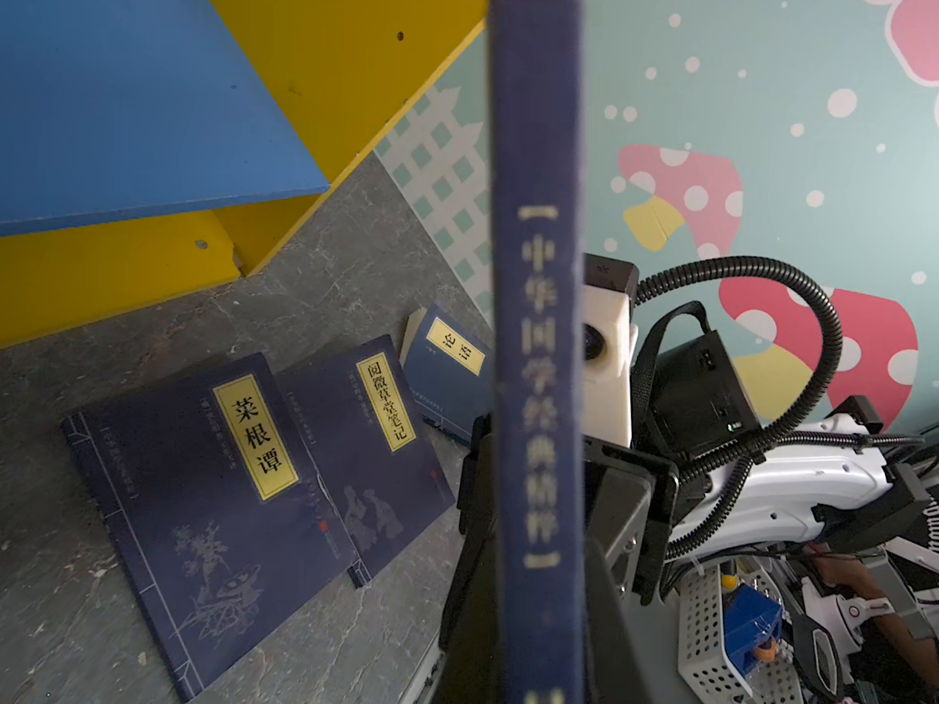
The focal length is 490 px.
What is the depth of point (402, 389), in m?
0.522
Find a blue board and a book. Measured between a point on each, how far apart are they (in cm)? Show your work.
Blue board: pixel (43, 88), depth: about 27.4 cm
Book: pixel (195, 466), depth: about 35.6 cm
Difference across the image: about 22.5 cm
Depth difference = 35.6 - 27.4 = 8.2 cm
Distance = sqrt(difference across the image^2 + depth difference^2) = sqrt(22.5^2 + 8.2^2) = 23.9 cm
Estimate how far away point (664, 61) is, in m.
0.646
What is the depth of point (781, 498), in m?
0.404
